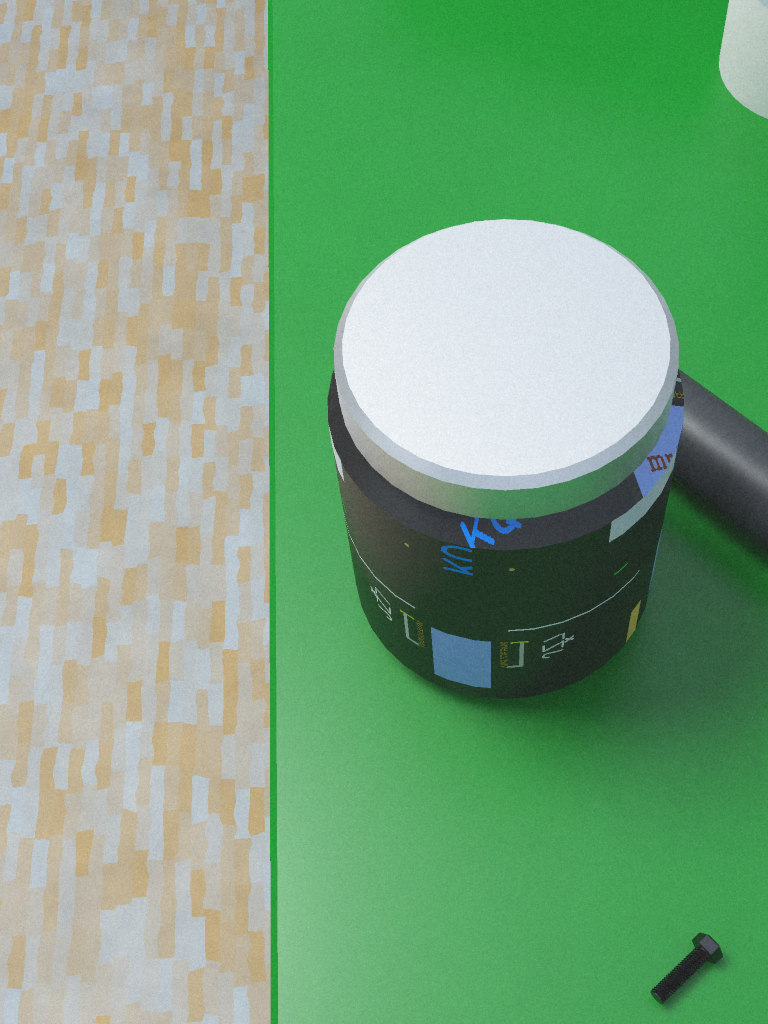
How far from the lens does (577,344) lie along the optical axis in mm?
286

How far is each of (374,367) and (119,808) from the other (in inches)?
38.84

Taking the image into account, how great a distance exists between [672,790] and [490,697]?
50mm

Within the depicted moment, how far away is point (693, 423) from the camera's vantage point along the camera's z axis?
364mm

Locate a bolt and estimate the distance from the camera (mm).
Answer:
(688,966), 310 mm

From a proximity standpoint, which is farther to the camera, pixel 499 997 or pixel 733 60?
pixel 733 60

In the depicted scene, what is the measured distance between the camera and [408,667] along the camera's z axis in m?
0.352

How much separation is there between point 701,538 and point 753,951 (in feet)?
0.362

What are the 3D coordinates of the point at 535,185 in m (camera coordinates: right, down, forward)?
(0.049, -0.106, 0.448)

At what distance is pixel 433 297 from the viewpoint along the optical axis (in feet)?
0.968

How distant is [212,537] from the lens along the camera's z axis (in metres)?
1.342

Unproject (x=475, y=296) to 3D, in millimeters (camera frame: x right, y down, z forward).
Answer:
(20, -46, 294)

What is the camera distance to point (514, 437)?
274 mm

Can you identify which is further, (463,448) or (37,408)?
(37,408)

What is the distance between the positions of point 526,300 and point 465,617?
7.3 cm

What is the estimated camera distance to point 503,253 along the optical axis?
300mm

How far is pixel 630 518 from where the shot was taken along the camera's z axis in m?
0.291

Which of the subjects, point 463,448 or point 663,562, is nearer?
point 463,448
